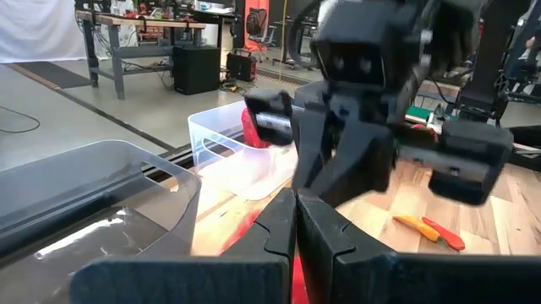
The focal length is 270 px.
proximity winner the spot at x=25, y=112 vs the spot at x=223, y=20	the spot at x=25, y=112
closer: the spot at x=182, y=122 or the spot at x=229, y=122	the spot at x=229, y=122
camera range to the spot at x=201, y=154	36 cm
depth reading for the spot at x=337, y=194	17 cm
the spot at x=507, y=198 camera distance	45 cm
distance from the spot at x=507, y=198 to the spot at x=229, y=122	48 cm
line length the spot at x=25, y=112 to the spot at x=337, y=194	340 cm
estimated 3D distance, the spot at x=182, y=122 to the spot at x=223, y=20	235 cm
